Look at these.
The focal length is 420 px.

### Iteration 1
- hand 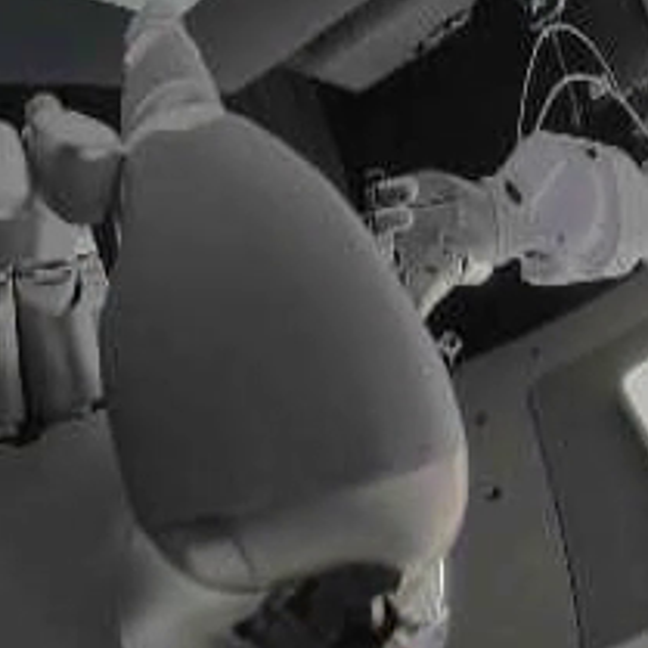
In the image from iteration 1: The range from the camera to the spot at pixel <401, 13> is 0.932 m.

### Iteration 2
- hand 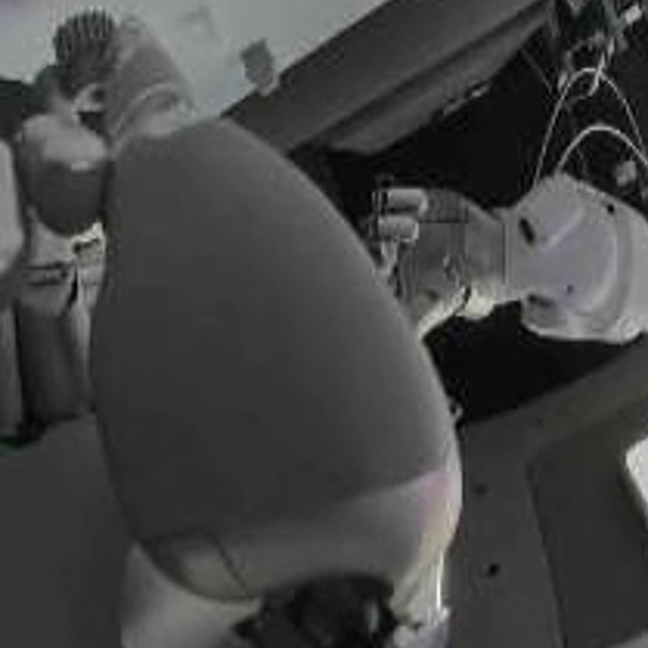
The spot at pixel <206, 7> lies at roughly 0.165 m from the camera.
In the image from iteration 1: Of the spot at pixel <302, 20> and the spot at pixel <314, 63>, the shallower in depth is the spot at pixel <302, 20>.
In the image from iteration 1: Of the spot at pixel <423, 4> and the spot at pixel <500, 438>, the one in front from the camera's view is the spot at pixel <423, 4>.
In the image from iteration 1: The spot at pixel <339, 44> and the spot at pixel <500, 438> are 2.384 m apart.
